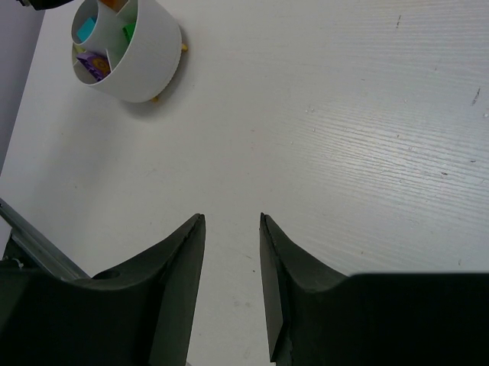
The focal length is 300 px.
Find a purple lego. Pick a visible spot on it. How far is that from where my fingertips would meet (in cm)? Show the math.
Where the fingertips would meet: pixel (231, 220), depth ≈ 14.9 cm
Purple lego: pixel (94, 62), depth ≈ 39.1 cm
Ahead = object depth - fingertip depth = 39.1 - 14.9 = 24.2 cm
Right of the fingertips ≈ -19.2 cm
Down from the fingertips ≈ -18.2 cm
Distance = √(ahead² + right² + down²) = √(24.2² + (-19.2)² + (-18.2)²) = 35.9 cm
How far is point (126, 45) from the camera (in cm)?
39.8
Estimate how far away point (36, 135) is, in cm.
67.7
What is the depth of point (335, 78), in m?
0.316
